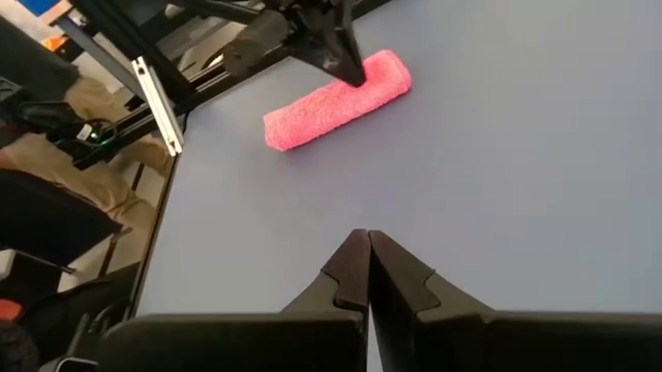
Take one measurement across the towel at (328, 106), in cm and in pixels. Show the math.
Actual span ≈ 16.3 cm
Opposite edges: (266, 142), (404, 65)
Span in pixels = sqrt((404 - 266)^2 + (142 - 65)^2) = 158 px
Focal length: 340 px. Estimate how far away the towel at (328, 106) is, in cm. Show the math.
Distance from the camera = focal length * actual span / span in pixels = 340 * 16.3 / 158 = 35.1 cm
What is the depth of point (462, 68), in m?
0.338
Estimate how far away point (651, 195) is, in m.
0.197
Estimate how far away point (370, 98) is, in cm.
33.7
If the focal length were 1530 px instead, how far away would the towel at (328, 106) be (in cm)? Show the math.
Distance from the camera = focal length * actual span / span in pixels = 1530 * 16.3 / 158 = 157.8 cm
